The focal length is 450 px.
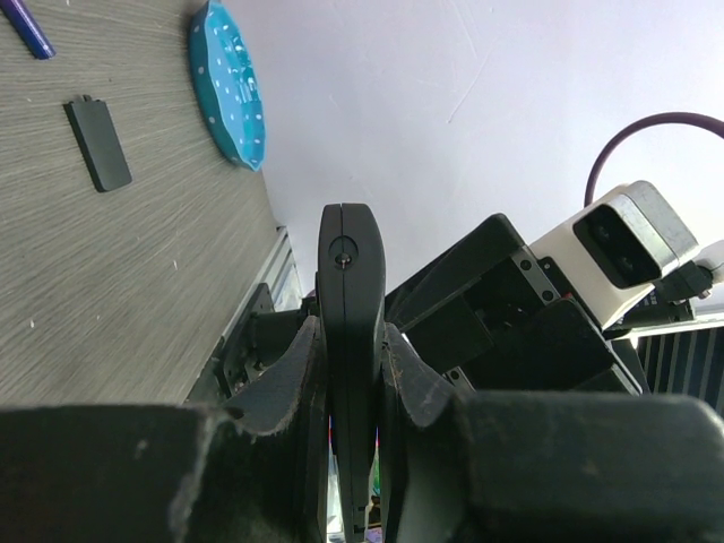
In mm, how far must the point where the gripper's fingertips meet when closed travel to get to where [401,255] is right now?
669

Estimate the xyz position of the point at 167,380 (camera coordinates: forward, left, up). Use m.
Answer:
(0.340, 0.150, -0.082)

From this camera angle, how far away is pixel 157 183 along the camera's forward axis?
0.365 metres

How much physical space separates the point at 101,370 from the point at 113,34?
0.248 meters

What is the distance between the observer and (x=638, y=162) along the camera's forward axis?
0.734 m

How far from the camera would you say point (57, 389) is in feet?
0.756

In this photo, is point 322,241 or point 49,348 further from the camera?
point 49,348

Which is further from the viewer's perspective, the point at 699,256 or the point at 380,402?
the point at 699,256

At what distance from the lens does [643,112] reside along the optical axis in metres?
0.702

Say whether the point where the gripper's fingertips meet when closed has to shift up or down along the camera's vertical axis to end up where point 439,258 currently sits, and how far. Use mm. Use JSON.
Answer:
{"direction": "up", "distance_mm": 27}

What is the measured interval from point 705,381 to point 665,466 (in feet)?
5.348

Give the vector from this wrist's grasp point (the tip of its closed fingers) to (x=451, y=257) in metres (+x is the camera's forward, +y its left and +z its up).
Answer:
(0.087, -0.051, 0.027)

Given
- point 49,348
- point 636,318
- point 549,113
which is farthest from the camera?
point 549,113

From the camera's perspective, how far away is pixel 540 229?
0.789 m

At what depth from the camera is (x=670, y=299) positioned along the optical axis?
0.210 metres

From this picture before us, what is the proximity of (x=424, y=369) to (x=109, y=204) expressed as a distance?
0.280m

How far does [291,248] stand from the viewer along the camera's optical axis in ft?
2.649

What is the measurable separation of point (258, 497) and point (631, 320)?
11.84 inches

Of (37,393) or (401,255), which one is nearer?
(37,393)

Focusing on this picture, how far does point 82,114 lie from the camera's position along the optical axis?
0.899 feet

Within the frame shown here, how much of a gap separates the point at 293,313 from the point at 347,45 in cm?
41.6

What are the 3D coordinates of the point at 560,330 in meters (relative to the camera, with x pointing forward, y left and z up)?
(0.230, -0.103, -0.030)

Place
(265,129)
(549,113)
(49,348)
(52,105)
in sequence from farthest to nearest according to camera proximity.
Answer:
(549,113) → (265,129) → (52,105) → (49,348)

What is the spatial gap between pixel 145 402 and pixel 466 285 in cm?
24.4

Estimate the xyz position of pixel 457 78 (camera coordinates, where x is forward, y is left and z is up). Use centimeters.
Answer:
(68.3, -14.6, 30.2)

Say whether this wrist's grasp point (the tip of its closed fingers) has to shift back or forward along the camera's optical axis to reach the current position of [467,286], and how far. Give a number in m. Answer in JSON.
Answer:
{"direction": "forward", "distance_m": 0.086}

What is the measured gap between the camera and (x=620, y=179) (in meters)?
0.747
